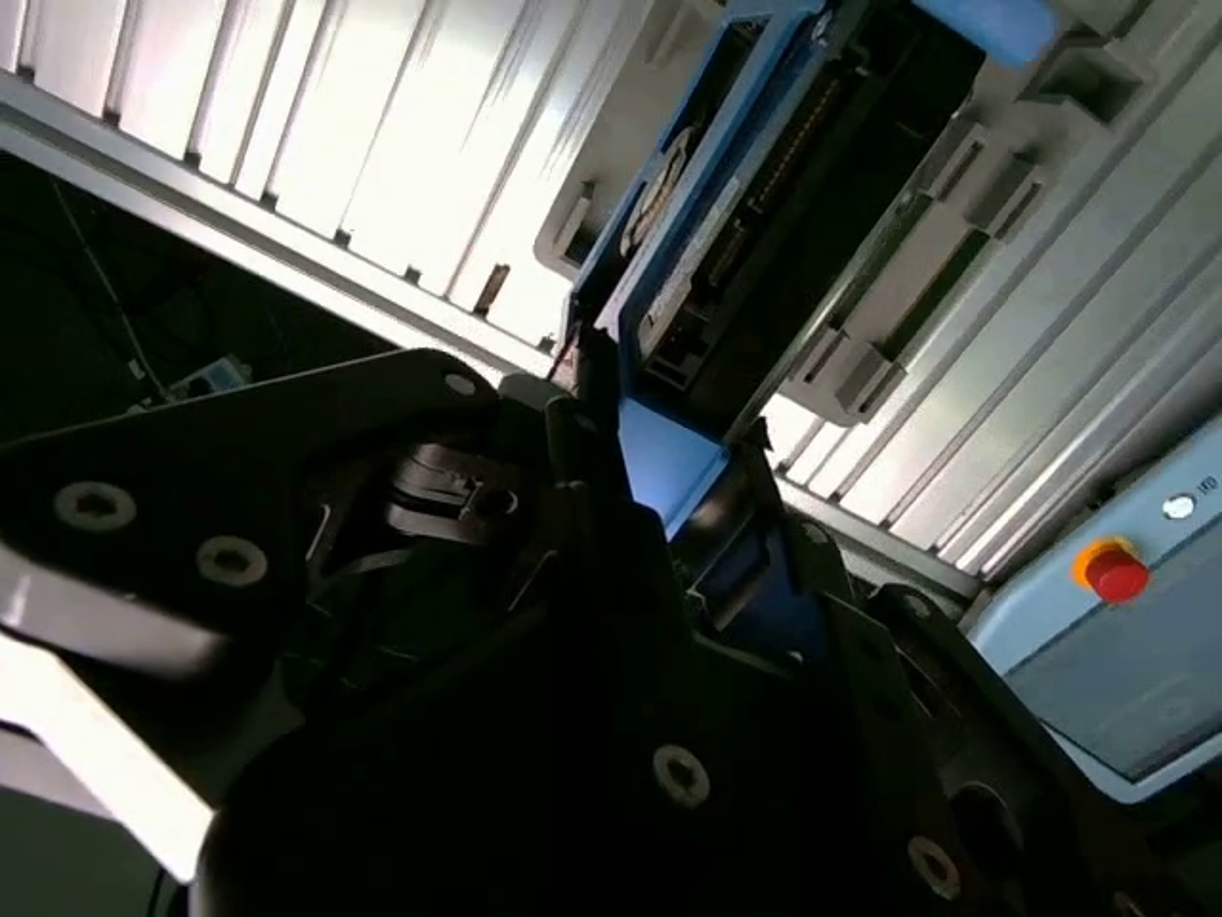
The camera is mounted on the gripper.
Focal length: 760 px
Along the camera's viewing axis, the red button at [1117, 574] is 16.5 inches out.
The true width of the red button at [1117, 574] is 1.2 inches.
